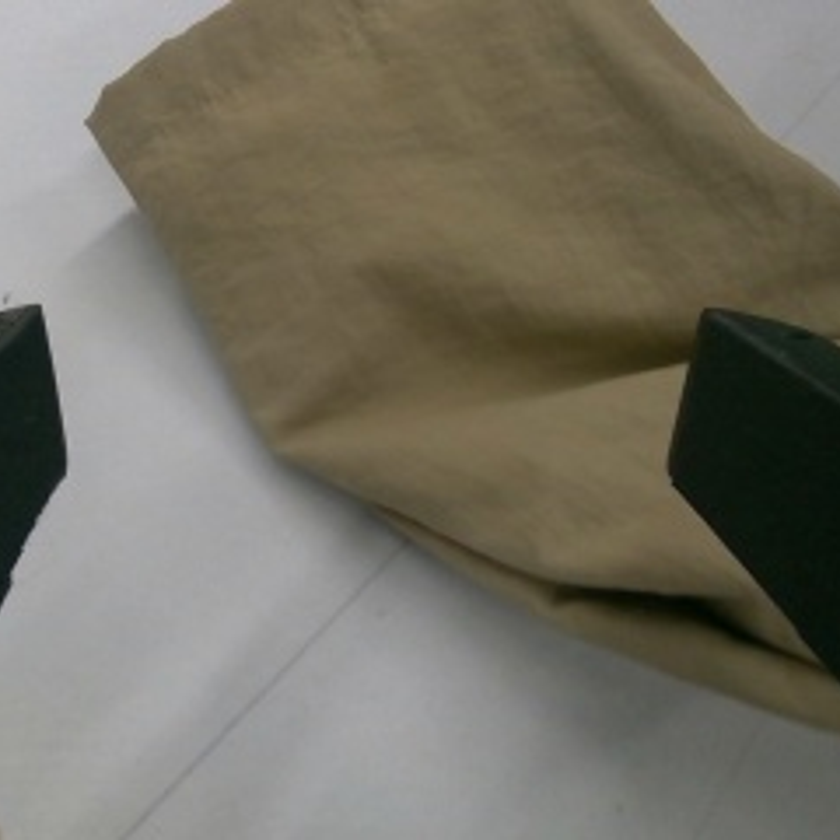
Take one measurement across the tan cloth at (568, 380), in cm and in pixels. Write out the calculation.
Actual size ≈ 12.5 cm
Edge pixels: (453, 560), (740, 112)
Size in pixels = √((740 − 453)² + (560 − 112)²) = 532 px
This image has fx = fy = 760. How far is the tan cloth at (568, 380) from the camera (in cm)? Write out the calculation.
Distance = focal length × actual size ÷ size in pixels = 760 × 12.5 ÷ 532 = 17.9 cm
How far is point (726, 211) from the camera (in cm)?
17.8
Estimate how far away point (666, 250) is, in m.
0.182
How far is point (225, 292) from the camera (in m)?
0.197
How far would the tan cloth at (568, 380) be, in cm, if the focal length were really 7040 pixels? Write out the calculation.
Distance = focal length × actual size ÷ size in pixels = 7040 × 12.5 ÷ 532 = 165.4 cm
